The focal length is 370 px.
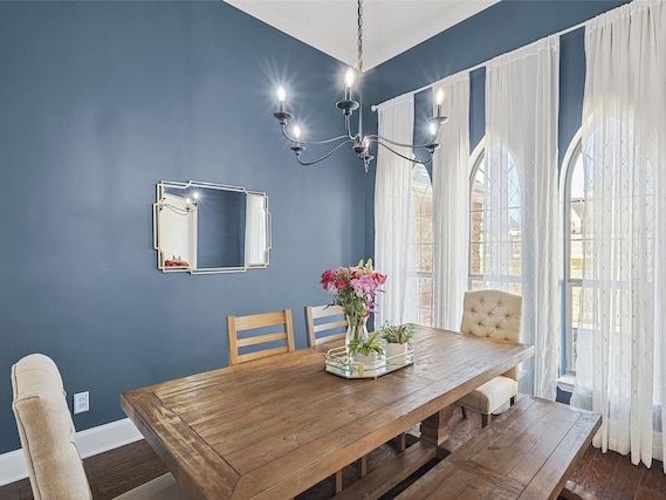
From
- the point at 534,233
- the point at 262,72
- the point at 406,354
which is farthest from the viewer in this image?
the point at 262,72

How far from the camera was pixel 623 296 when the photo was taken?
2359 millimetres

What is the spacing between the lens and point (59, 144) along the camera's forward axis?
2465mm

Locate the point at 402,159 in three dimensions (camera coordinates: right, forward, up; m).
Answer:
(0.75, 3.93, 0.97)

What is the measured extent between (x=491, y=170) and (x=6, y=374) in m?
3.70

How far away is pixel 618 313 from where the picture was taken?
2.39 m

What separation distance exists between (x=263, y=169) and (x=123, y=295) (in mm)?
1588

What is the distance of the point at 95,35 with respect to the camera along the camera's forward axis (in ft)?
8.50

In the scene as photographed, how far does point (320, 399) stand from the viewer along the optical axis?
5.00 feet

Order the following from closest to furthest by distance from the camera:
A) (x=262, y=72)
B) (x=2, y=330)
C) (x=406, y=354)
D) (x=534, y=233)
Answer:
(x=406, y=354), (x=2, y=330), (x=534, y=233), (x=262, y=72)

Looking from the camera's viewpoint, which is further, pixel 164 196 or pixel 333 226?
pixel 333 226

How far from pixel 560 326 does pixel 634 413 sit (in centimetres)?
69

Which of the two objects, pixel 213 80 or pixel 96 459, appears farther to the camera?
pixel 213 80

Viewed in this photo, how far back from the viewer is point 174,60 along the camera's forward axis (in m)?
2.96

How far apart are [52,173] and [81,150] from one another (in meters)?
0.24

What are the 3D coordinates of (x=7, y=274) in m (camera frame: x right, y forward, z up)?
(-1.95, 2.31, -0.15)

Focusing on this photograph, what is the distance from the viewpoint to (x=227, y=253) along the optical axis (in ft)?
10.6

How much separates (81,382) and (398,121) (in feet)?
11.7

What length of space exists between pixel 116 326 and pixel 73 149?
1.23 m

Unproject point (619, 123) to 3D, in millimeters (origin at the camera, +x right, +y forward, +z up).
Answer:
(1934, 2390, 851)

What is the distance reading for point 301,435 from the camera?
1.25 m

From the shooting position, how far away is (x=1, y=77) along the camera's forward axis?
2.29 meters

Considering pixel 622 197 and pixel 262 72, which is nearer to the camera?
pixel 622 197
